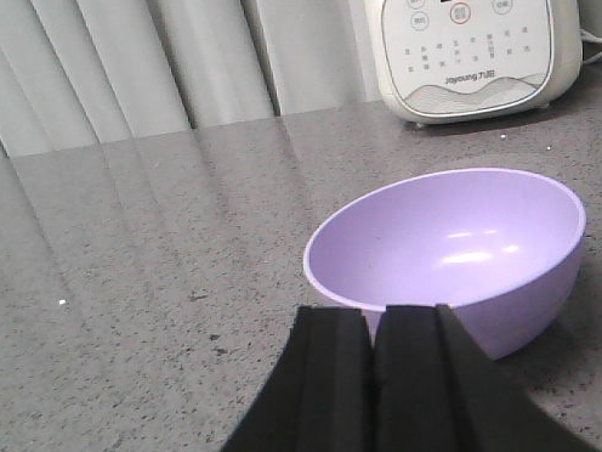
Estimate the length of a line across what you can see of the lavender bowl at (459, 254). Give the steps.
Physical size: about 12.9 cm
Endpoints: (321, 225), (574, 278)
Size in the image = sqrt((574 - 321)^2 + (278 - 225)^2) = 258 px
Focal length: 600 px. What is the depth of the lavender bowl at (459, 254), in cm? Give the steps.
Distance = focal length * physical size / size in the image = 600 * 12.9 / 258 = 30.0 cm
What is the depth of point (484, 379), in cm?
8.6
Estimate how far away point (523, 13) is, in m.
0.516
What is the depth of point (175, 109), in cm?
85.0
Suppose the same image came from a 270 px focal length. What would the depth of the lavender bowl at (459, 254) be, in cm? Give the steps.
Distance = focal length * physical size / size in the image = 270 * 12.9 / 258 = 13.5 cm
